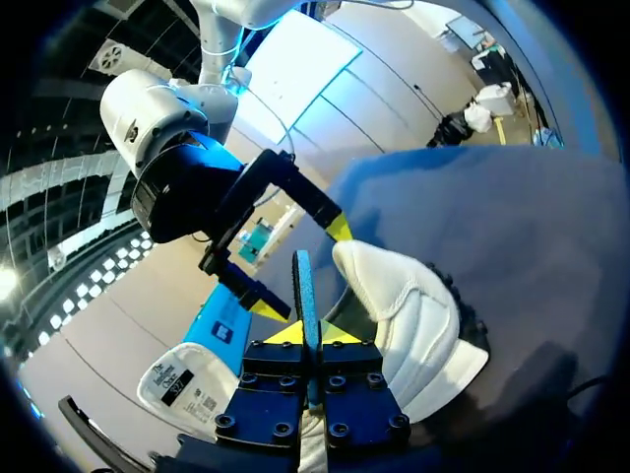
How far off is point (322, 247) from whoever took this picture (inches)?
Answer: It's 19.5 inches away.
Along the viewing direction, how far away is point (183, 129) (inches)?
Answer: I'd estimate 5.9 inches.
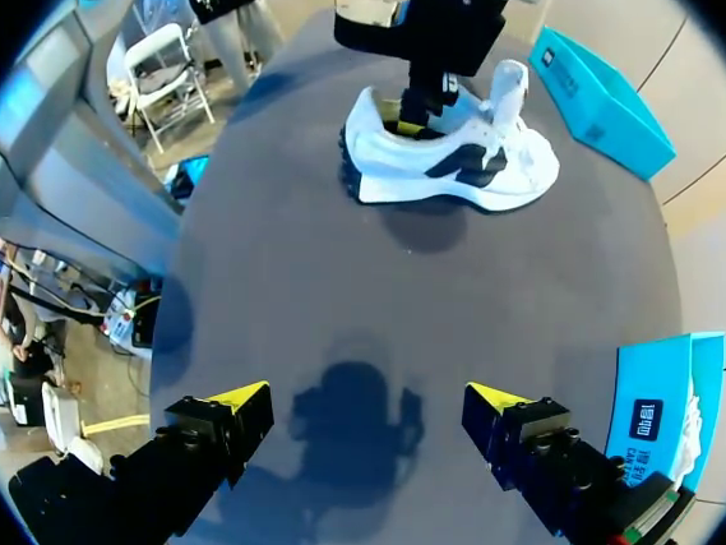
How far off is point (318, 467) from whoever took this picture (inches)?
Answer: It's 8.8 inches away.
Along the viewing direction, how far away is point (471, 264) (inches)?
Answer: I'd estimate 11.3 inches.
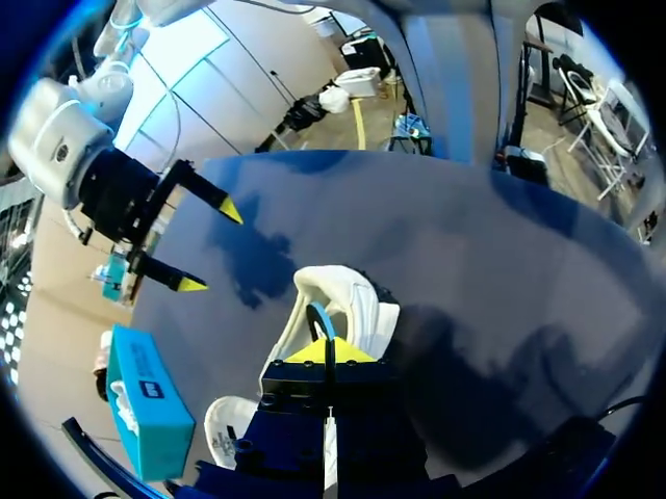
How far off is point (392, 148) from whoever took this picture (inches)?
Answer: It's 35.7 inches away.
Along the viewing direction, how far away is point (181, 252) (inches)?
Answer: I'd estimate 21.5 inches.
